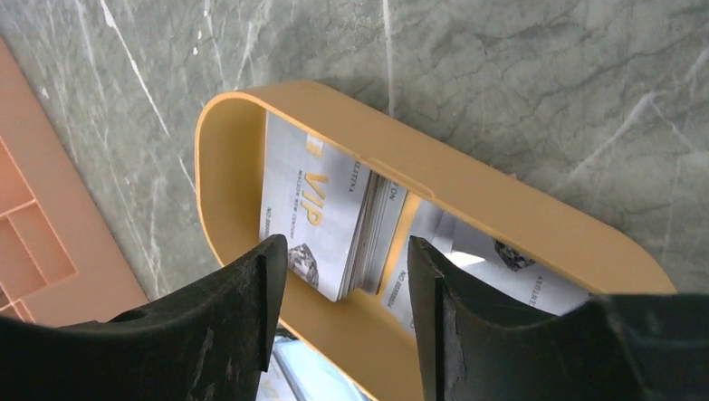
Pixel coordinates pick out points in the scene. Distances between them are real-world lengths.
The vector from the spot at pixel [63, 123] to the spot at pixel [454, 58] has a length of 40 cm.
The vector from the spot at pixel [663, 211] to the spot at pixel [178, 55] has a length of 24 cm.
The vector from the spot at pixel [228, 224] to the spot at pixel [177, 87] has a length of 10 cm.
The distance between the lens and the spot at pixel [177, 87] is 24 cm.
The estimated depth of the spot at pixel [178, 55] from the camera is 23 cm.
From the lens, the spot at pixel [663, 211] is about 11 cm away.
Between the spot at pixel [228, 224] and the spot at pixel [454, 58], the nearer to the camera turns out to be the spot at pixel [454, 58].
